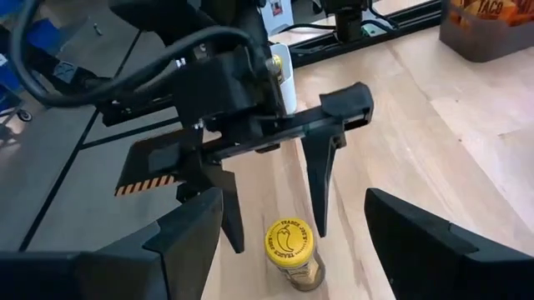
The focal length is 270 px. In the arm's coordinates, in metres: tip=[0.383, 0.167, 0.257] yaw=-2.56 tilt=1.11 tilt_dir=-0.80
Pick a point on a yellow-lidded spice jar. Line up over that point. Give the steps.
Yellow-lidded spice jar: pixel (289, 242)
Where the gripper would land: below the image
Gap right in the image ≈ -0.046 m
Gap up in the image ≈ 0.045 m
Image right, in the arm's axes = (cos(yaw), sin(yaw)) = (cos(-2.56), sin(-2.56)) = (-0.836, -0.549)
Image up, in the arm's axes = (-sin(yaw), cos(yaw)) = (0.549, -0.836)
Move = gap right * image right + gap up * image up = -0.046 * (-0.836, -0.549) + 0.045 * (0.549, -0.836) = (0.063, -0.012) m
New position = tip + move = (0.383, 0.167) + (0.063, -0.012) = (0.446, 0.155) m
Length of the move = sqrt(0.063^2 + (-0.012)^2) = 0.064 m
Lined up already (within 0.02 m)? 0.064 >= 0.02, so no
